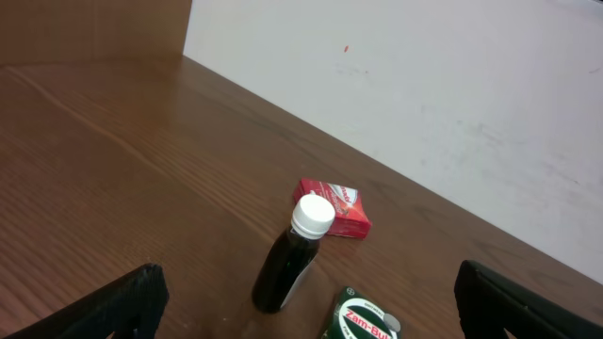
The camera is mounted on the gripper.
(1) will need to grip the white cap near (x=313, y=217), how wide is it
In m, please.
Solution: about 0.029 m
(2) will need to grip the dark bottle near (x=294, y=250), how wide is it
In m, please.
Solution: about 0.032 m
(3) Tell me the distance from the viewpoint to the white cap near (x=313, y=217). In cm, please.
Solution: about 21.7 cm
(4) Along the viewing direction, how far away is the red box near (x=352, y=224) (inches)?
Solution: about 14.8 in
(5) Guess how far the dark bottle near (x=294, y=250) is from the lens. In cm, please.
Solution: about 22.9 cm
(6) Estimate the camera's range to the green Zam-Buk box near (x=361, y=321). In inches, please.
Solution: about 10.4 in
